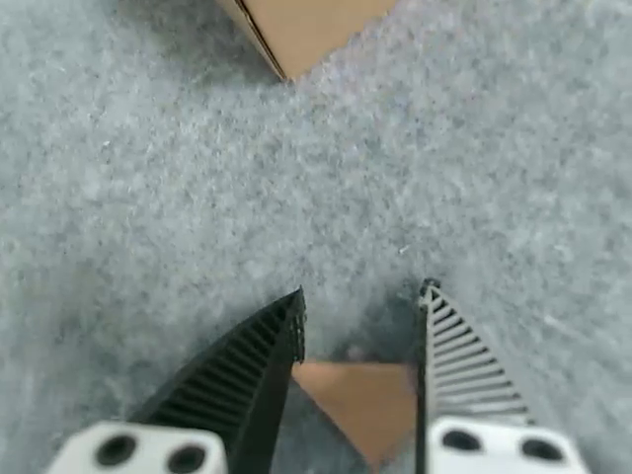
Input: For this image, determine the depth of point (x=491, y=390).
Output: Approximately 8.6 centimetres.
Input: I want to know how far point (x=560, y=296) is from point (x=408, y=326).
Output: Approximately 3.9 centimetres.
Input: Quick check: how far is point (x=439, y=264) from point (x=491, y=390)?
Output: Approximately 4.2 centimetres.
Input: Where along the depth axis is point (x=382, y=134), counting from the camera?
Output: Approximately 13.4 centimetres.
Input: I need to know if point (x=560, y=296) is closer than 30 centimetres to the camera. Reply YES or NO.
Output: YES.
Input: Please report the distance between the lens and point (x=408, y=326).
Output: Approximately 12.1 centimetres.
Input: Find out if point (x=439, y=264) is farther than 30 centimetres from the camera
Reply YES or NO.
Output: NO.
